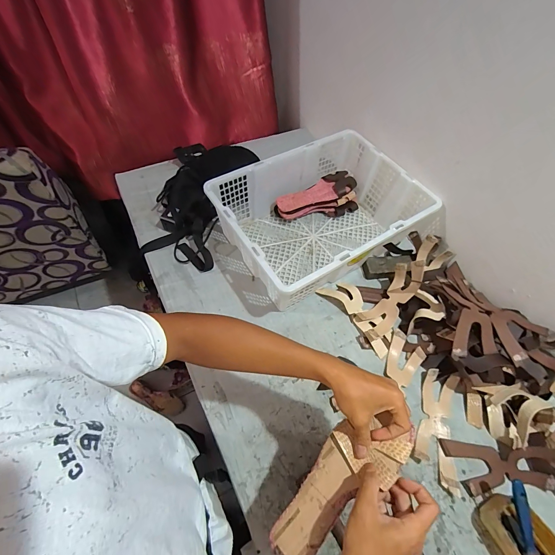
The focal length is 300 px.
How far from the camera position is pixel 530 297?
2.078 feet

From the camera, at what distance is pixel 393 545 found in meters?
0.315

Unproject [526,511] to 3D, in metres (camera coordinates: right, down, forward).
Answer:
(0.408, 0.384, 0.497)

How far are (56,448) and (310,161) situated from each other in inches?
31.77

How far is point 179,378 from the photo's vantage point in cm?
125.9

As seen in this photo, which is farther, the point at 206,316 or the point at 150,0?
the point at 150,0

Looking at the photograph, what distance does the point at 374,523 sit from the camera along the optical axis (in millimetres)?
332

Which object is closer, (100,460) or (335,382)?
(100,460)

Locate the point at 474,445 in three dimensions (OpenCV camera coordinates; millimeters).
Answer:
(388, 331, 597)

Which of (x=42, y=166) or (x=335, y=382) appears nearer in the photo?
(x=335, y=382)

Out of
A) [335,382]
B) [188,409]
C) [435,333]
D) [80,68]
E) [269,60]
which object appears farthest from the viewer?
[188,409]

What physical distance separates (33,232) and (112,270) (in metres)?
0.363

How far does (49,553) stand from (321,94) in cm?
124.5

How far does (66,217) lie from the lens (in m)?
1.063

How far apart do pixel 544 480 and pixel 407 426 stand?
0.419 m

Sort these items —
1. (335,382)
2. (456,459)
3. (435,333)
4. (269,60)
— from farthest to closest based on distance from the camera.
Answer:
(269,60)
(435,333)
(456,459)
(335,382)

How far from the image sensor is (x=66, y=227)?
1.101 metres

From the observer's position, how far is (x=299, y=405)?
625 mm

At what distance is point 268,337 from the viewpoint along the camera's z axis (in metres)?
0.411

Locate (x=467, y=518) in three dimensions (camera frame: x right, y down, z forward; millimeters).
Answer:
(340, 432, 544)

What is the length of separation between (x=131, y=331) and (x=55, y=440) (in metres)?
0.126

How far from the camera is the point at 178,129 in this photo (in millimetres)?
956

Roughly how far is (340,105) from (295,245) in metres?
0.579
